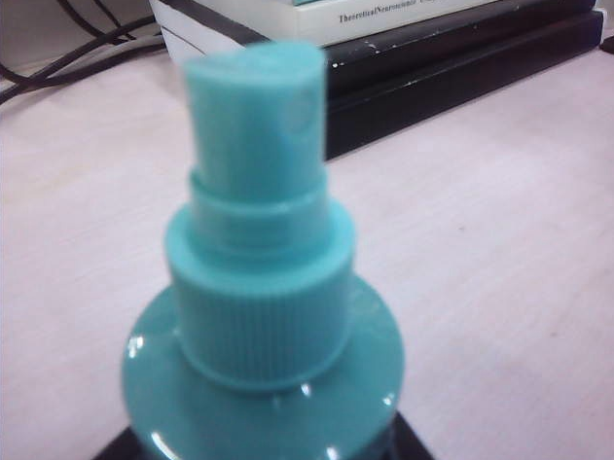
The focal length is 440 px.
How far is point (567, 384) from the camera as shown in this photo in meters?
0.134

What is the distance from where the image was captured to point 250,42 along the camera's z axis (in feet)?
0.779

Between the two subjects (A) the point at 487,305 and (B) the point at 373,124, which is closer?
(A) the point at 487,305

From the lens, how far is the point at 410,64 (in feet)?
0.873

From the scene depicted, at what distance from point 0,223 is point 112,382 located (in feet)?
0.370

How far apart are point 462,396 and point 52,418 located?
12.3 centimetres

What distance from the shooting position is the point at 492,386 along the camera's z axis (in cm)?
13.5

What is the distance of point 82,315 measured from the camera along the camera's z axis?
163mm

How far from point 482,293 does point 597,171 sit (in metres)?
0.109

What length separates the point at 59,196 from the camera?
219 mm

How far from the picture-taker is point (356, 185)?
21.6 cm

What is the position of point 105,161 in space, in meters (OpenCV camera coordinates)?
(-0.108, -0.037, 0.241)

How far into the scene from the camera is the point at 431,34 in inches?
10.49

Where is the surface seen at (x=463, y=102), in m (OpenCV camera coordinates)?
(0.100, -0.082, 0.282)

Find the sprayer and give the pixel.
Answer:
(265,289)

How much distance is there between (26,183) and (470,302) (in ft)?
0.719

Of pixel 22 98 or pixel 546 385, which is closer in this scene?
pixel 546 385

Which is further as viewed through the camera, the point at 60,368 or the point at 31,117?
the point at 31,117
